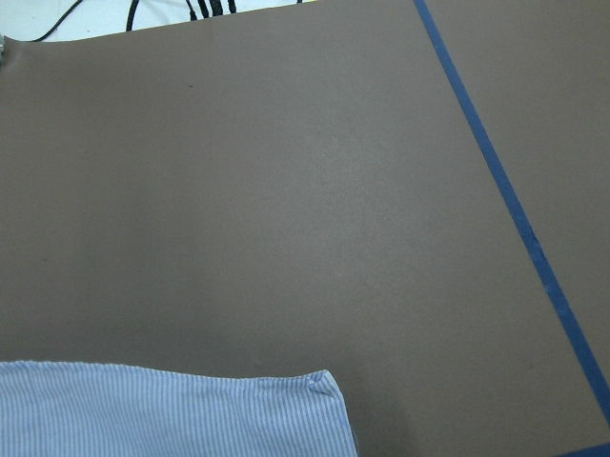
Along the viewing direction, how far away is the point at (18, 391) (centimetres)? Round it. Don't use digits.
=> twenty-six centimetres
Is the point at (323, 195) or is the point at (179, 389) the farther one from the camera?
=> the point at (323, 195)
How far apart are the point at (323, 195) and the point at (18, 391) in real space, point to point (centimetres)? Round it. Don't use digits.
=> twenty-three centimetres
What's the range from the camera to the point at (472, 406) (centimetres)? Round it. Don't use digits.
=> twenty-five centimetres
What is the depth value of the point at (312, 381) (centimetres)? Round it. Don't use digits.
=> twenty-six centimetres
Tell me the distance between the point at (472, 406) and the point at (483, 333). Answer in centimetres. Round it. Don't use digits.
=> four centimetres
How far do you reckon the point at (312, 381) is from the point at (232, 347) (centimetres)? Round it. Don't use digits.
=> five centimetres
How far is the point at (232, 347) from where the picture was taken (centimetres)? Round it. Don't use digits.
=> twenty-seven centimetres
